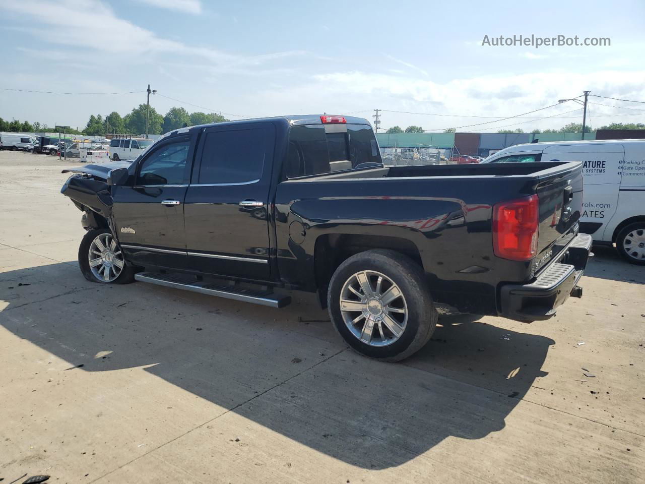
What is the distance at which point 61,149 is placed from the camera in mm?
47250

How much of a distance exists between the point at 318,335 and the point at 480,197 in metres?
2.06

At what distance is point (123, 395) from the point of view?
11.9ft

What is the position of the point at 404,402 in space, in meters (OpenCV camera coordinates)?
(0.56, 1.09, 3.51)

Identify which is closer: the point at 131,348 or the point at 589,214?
the point at 131,348

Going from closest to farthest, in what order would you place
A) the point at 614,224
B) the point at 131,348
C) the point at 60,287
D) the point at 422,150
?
the point at 131,348
the point at 60,287
the point at 614,224
the point at 422,150

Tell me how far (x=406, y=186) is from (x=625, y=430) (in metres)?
2.09

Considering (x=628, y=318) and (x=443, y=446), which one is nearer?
(x=443, y=446)

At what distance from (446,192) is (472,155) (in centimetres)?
6919

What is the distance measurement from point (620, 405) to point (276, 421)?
230 centimetres

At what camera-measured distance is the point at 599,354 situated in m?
4.34

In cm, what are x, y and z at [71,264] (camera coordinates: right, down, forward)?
(-370, 34, 759)

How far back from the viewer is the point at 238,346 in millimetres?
4527

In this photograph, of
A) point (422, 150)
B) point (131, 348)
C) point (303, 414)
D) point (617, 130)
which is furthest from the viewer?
point (617, 130)

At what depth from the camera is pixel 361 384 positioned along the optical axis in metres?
3.77

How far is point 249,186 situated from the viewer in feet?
15.7

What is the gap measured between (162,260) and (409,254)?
2.94m

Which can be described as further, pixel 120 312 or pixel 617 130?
pixel 617 130

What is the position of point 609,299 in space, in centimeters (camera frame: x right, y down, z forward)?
(332, 67, 595)

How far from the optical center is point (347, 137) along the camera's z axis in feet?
18.4

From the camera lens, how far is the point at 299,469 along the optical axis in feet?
9.11

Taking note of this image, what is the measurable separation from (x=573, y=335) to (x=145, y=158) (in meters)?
4.81

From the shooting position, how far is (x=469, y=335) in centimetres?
477
